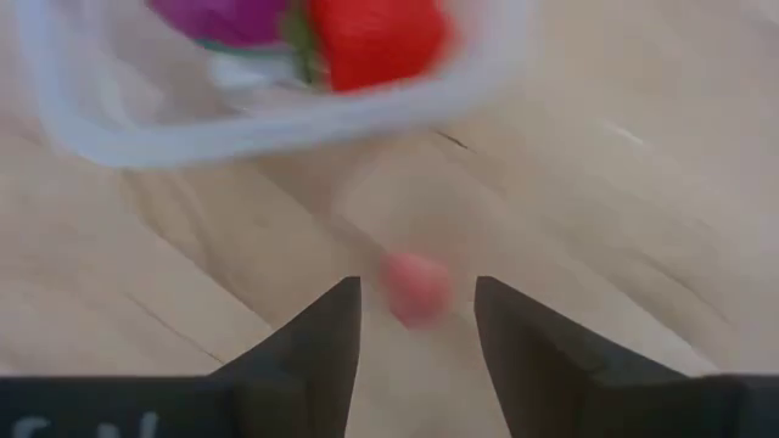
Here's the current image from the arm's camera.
fingertips to the small red ball along approach axis (cm):
3.5
